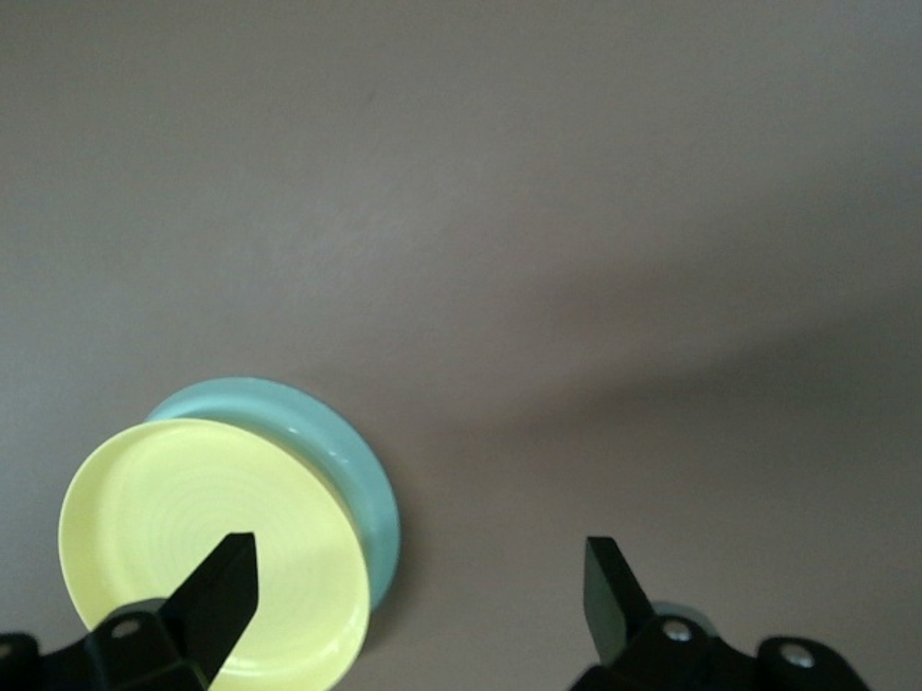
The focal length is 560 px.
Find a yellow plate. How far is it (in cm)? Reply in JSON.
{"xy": [154, 497], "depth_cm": 31.0}
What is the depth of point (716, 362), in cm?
28.6
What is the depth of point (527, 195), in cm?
28.5
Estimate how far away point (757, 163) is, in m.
0.264
